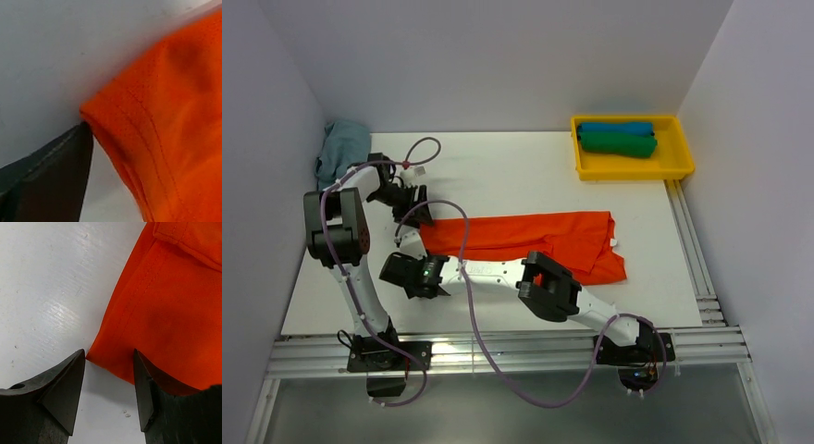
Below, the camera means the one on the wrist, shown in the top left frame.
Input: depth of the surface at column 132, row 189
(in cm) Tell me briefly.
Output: 17.3 centimeters, roughly.
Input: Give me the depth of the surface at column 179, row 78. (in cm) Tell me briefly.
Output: Approximately 15.4 centimeters.
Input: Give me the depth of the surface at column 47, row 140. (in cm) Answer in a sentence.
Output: That's 15.1 centimeters.
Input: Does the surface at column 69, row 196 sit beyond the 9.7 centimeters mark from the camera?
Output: yes
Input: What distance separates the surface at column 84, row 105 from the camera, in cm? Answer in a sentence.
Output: The depth is 14.8 centimeters.
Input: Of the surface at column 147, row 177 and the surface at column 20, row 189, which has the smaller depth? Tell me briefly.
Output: The surface at column 20, row 189, it seems.
